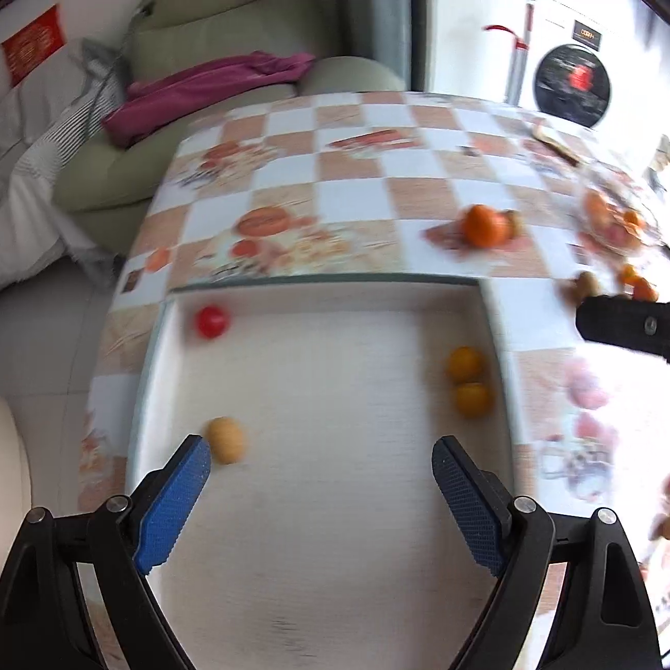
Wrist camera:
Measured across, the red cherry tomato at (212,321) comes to 2.6 cm.
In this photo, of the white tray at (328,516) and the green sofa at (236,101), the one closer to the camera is the white tray.
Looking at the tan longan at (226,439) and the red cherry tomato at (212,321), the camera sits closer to the tan longan.
